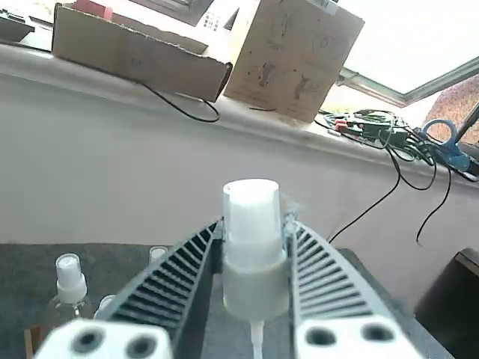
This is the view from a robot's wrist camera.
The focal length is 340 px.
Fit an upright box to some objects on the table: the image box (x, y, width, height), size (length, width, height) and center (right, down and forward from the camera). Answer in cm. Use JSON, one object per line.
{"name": "clear spray bottle", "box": [44, 254, 50, 80], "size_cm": [3.8, 1.4, 14.7], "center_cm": [-15.6, 13.3, 30.7]}

